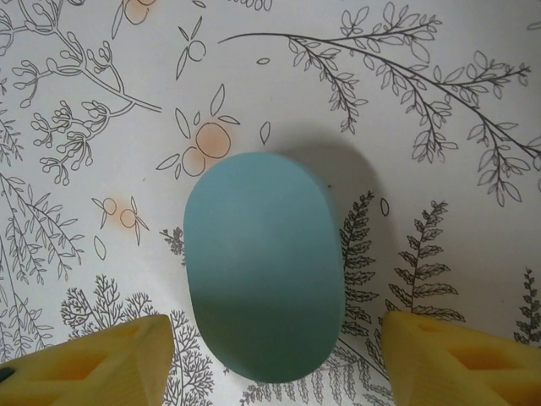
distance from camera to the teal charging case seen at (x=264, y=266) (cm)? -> Roughly 8.1 centimeters
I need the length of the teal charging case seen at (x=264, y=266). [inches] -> Roughly 2.3 inches
